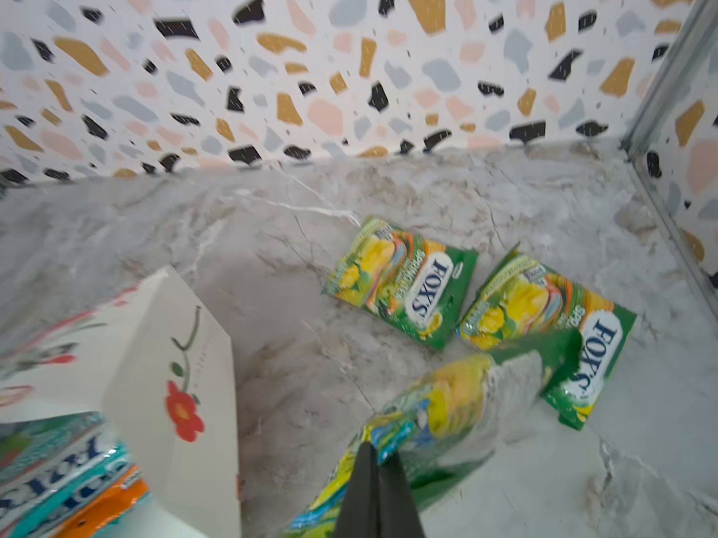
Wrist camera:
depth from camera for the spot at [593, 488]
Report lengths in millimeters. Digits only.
268
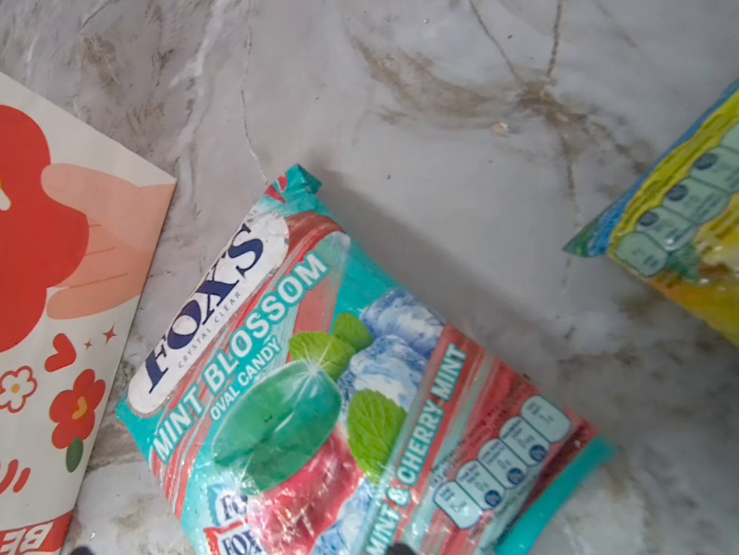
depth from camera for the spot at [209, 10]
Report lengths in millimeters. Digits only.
271
